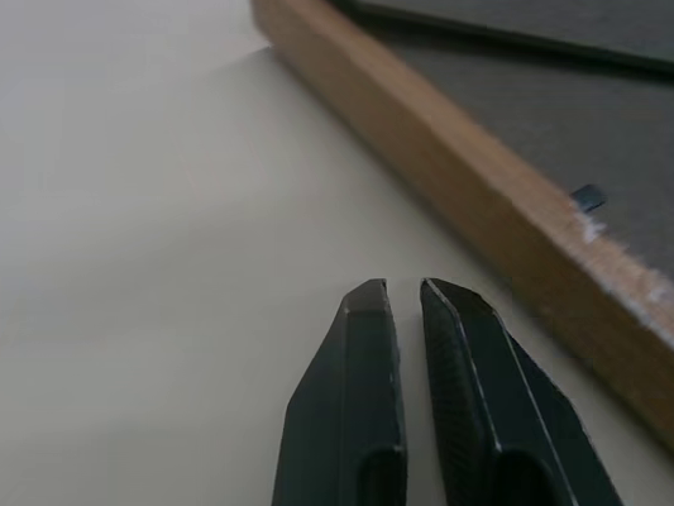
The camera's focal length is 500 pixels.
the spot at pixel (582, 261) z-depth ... 0.08 metres
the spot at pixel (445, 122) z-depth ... 0.10 metres
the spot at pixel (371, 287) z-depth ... 0.08 metres
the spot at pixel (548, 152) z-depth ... 0.10 metres
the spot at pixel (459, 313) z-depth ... 0.08 metres
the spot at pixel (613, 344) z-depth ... 0.08 metres
